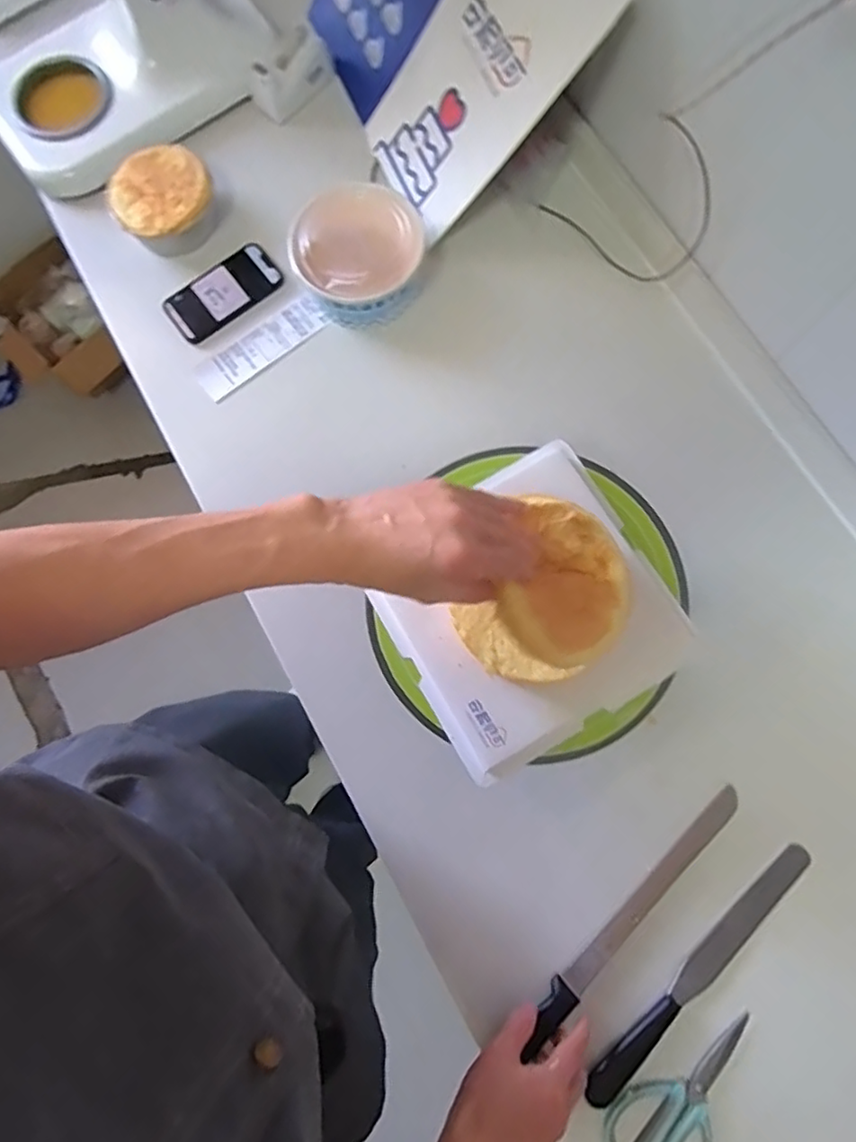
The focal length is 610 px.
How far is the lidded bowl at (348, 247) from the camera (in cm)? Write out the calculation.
Edge pixels: (354, 183), (354, 328)
Physical size across the line of sight ≈ 17.5 cm
Size in the image = 328 - 183 = 145 px
Depth = focal length × physical size / size in the image = 610 × 17.5 / 145 = 73.6 cm
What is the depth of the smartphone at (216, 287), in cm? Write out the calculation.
Edge pixels: (175, 327), (271, 260)
Physical size across the line of sight ≈ 14.9 cm
Size in the image = √((271 - 175)² + (327 - 260)²) = 117 px
Depth = focal length × physical size / size in the image = 610 × 14.9 / 117 = 77.7 cm
